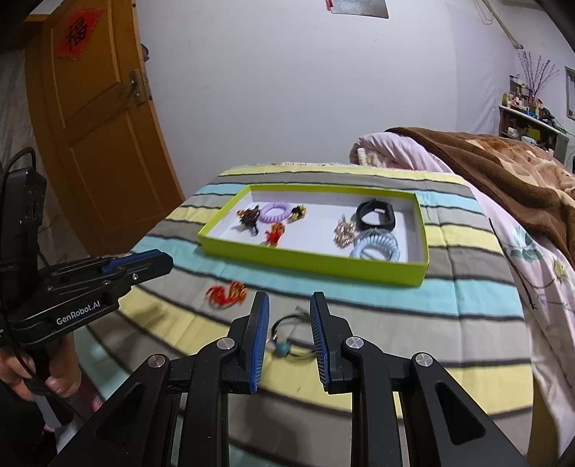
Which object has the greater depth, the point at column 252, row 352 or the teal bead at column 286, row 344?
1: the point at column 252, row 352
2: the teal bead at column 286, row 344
2
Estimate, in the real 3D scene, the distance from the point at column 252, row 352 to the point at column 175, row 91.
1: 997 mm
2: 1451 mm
2
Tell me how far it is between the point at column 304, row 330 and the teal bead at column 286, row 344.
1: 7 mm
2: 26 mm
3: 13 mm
2
